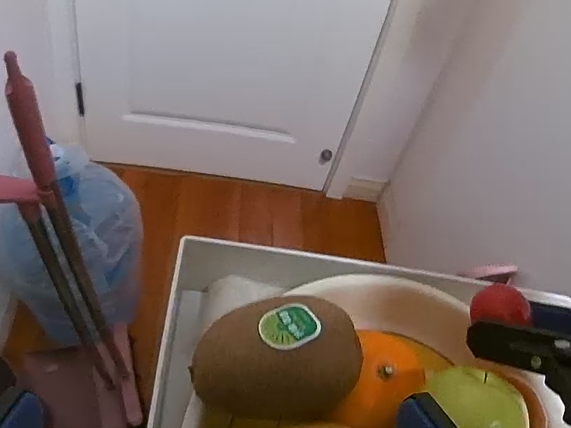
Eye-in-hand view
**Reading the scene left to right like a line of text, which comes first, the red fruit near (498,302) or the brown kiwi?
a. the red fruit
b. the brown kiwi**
b

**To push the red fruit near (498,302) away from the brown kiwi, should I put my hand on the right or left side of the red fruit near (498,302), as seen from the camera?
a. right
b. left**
b

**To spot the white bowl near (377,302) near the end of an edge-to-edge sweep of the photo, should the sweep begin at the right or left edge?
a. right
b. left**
b

